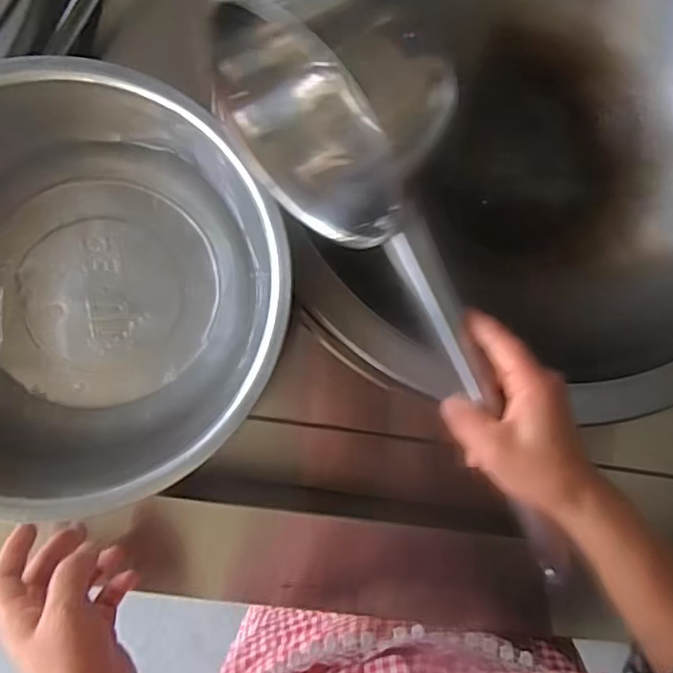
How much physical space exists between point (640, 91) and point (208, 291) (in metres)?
0.520

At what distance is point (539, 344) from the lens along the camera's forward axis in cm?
68.7

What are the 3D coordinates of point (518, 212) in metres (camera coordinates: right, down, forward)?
(0.224, -0.152, 0.700)

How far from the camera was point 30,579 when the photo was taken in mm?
447

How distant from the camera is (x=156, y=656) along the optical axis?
1.188m

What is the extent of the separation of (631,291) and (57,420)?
57.3cm

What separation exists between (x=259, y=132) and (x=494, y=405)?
236 millimetres

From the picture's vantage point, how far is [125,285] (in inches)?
21.56

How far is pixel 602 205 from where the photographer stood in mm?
670

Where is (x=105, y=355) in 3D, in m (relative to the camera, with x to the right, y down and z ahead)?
(-0.185, 0.013, 0.532)

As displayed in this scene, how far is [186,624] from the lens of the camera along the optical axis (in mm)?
1211

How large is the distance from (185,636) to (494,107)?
1.078m

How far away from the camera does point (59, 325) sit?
53.5cm

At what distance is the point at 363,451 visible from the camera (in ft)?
2.028

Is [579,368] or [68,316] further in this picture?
[579,368]

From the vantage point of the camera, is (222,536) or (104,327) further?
(222,536)

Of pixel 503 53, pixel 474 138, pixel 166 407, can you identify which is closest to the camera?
pixel 166 407

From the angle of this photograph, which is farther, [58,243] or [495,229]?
[495,229]

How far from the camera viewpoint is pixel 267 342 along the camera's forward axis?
458 millimetres

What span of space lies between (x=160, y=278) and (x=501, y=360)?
32.4 cm

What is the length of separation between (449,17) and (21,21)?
1.210 feet

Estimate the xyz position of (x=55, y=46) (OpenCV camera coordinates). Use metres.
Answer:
(-0.233, -0.248, 0.534)

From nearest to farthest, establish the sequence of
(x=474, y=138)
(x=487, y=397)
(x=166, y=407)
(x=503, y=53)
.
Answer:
(x=487, y=397) → (x=166, y=407) → (x=503, y=53) → (x=474, y=138)
